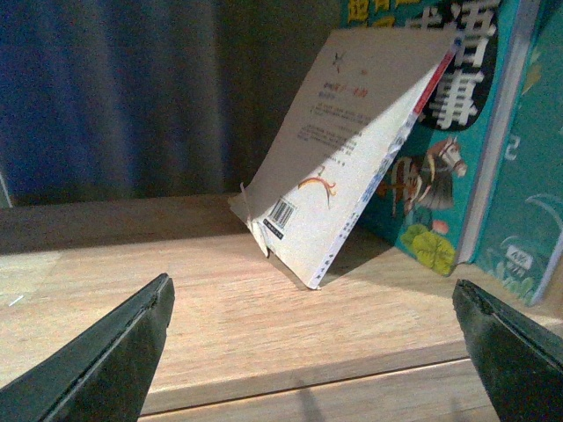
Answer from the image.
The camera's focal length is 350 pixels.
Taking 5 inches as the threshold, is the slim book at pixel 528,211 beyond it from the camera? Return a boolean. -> true
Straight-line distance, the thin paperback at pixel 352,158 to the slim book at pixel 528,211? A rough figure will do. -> About 5 inches, straight-line.
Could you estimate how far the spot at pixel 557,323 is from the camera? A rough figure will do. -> Close to 9 inches.
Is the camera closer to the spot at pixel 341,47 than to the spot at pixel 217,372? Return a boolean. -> false
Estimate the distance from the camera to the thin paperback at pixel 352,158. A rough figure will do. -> Maybe 10 inches.
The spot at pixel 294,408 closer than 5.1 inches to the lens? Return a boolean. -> false
